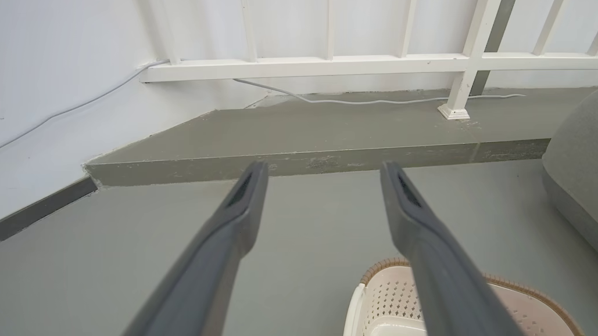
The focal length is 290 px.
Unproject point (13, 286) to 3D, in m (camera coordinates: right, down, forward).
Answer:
(-0.556, 0.232, 0.561)

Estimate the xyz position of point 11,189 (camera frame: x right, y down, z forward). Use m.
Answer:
(-0.625, 0.047, 0.624)

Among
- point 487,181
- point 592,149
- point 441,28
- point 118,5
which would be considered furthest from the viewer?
point 441,28

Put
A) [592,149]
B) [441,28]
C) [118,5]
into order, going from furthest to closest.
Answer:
1. [441,28]
2. [118,5]
3. [592,149]

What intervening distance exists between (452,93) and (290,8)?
55.0 centimetres

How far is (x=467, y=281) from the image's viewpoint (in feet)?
0.224

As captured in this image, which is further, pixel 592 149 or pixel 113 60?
pixel 113 60

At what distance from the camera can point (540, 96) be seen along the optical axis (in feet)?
3.092

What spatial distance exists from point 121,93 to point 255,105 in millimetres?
381

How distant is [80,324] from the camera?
19.90 inches

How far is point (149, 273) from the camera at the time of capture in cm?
57.7

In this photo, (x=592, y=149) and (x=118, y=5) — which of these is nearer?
(x=592, y=149)

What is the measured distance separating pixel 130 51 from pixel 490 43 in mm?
1061

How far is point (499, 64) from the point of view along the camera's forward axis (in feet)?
2.409

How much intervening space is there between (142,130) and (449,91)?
100.1cm

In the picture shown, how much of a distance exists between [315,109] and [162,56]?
17.62 inches

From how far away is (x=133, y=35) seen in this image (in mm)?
651

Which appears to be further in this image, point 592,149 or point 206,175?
point 206,175

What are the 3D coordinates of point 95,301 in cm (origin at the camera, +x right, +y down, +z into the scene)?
(-37.2, 24.5, 53.7)

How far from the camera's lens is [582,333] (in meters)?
0.324

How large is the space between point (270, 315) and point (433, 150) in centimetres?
56.2

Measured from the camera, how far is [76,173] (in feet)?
2.325

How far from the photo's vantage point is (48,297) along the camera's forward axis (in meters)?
0.544
